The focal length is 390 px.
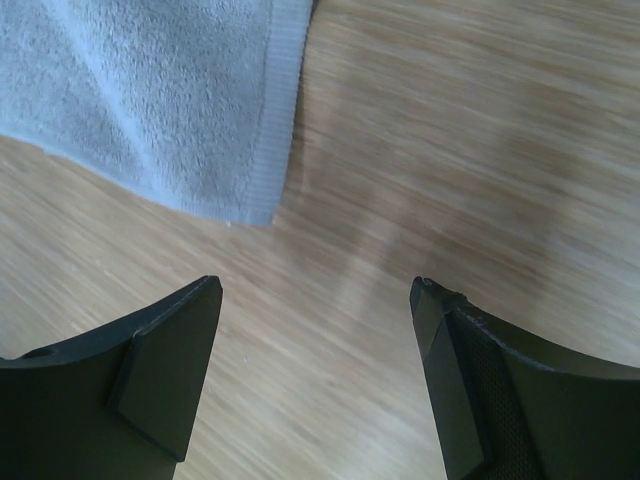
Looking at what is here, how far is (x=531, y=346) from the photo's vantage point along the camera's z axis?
83 mm

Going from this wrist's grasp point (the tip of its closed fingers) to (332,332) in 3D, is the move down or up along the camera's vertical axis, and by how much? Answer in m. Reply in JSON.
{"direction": "down", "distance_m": 0.025}

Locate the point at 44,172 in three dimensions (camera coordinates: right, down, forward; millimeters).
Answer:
(-188, -46, 263)

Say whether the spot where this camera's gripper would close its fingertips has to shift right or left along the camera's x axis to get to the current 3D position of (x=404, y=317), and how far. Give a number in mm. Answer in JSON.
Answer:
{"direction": "right", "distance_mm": 37}

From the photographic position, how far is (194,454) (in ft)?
0.857

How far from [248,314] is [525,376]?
0.507 feet

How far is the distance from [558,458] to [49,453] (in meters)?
0.083

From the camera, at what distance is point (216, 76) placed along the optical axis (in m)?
0.143

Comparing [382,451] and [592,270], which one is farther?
[382,451]

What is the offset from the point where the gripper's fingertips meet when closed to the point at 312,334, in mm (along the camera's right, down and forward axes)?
(-2, 27, 37)

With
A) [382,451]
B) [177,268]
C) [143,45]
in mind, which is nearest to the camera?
[143,45]

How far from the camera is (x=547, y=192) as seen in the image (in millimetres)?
126

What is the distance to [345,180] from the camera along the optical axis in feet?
0.520

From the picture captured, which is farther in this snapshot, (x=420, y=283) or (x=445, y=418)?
(x=420, y=283)

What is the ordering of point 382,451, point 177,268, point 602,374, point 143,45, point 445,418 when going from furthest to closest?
point 177,268
point 382,451
point 143,45
point 445,418
point 602,374

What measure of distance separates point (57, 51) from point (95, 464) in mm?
152

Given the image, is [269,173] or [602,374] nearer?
[602,374]

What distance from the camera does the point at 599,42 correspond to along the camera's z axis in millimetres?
110

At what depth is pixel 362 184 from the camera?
15.5 cm

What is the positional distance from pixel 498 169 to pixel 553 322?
56 mm

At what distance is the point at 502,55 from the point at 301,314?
0.432 ft

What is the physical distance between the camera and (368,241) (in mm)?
160

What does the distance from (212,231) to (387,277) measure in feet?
0.311

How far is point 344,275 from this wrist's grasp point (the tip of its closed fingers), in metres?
0.024

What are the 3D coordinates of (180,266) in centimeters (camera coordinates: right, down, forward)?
(-7.9, 1.5, 22.0)

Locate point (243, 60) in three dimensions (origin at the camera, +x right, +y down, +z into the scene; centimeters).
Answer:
(-2.9, -6.7, 14.6)

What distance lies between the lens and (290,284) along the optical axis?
0.185m
